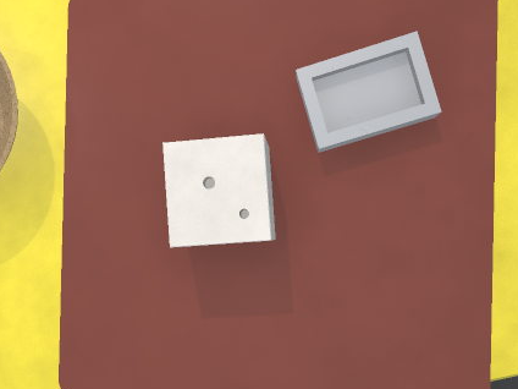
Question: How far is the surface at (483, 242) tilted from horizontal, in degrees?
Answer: 0

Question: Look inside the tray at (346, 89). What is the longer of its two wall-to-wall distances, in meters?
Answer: 0.063

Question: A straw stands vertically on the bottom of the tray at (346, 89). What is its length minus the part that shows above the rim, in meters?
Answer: 0.008

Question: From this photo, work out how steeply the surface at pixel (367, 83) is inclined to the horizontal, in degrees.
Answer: 0

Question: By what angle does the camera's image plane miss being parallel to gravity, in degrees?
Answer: 83

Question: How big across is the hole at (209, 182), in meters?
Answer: 0.007

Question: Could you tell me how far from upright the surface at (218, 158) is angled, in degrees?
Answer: 90

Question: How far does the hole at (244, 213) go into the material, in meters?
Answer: 0.009

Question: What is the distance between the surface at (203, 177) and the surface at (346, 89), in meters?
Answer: 0.114

